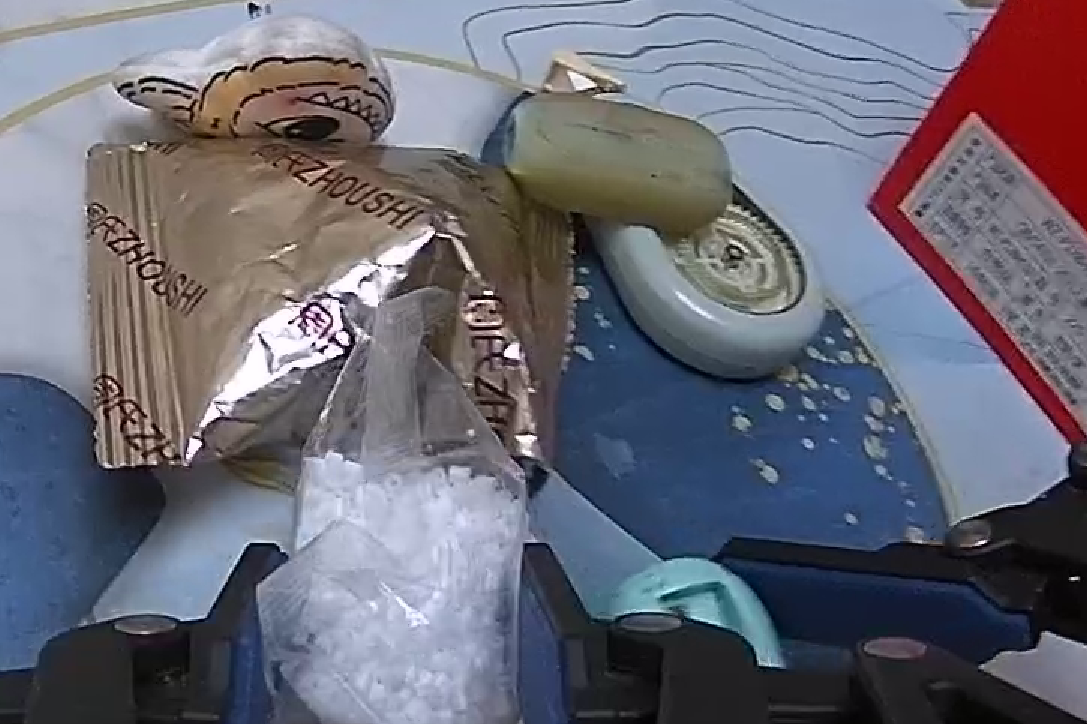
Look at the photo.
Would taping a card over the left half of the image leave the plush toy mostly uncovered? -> no
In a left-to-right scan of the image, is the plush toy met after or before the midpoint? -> before
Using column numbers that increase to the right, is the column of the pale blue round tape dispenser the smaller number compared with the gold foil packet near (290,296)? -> no
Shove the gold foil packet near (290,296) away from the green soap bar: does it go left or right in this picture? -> left
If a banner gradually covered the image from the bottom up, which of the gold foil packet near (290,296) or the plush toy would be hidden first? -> the gold foil packet
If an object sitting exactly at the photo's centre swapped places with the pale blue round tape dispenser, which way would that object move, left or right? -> right
